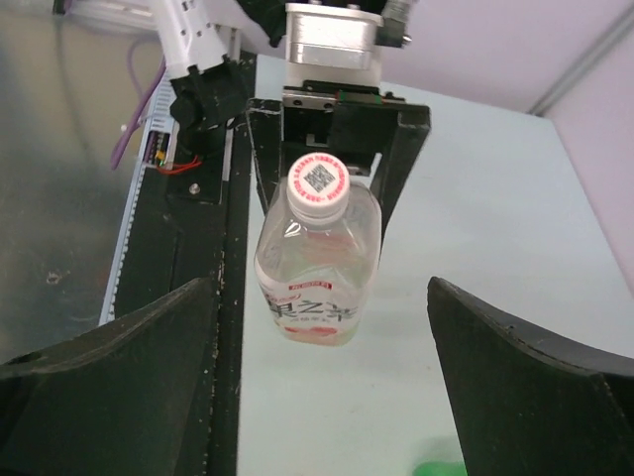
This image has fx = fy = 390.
**Question:** how far do I still have to push forward to be even with the slim bottle at x=318, y=250
Use mm.
**Answer:** The remaining forward travel before the fingers are even with the slim bottle at x=318, y=250 is 43 millimetres.

**Question:** camera to the white cap at x=318, y=190 distance pls
Use mm.
**Answer:** The distance from the camera to the white cap at x=318, y=190 is 175 millimetres.

